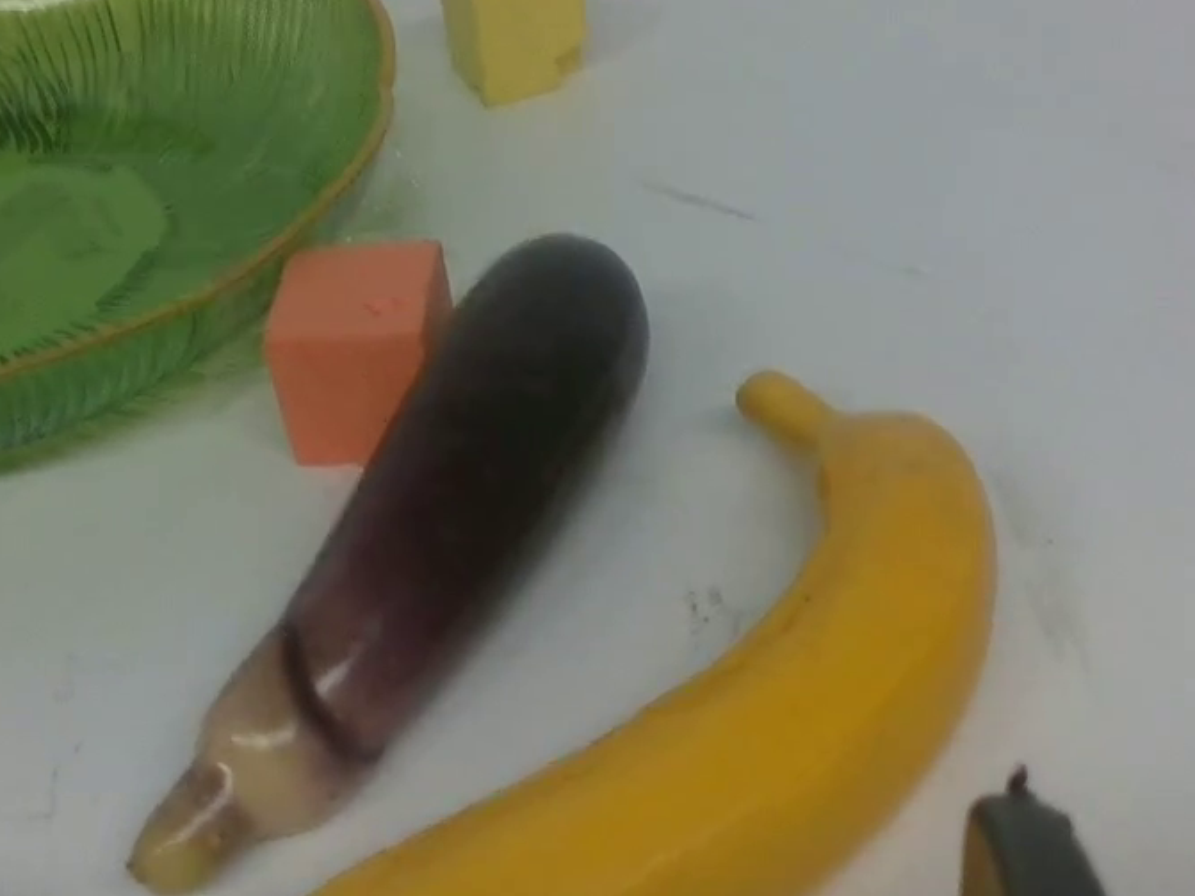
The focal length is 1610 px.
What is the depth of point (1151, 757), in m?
0.286
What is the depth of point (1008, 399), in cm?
36.1
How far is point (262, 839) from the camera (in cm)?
29.0
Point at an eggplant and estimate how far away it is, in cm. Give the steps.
Pixel: (524, 389)
Opposite edges: (327, 536), (478, 630)
Size in the image = √((478 - 327)² + (630 - 536)²) = 178 px
Real size ≈ 3.4 cm
Distance from the camera = focal length · real size / size in the image = 1610 · 3.4 / 178 = 30.8 cm
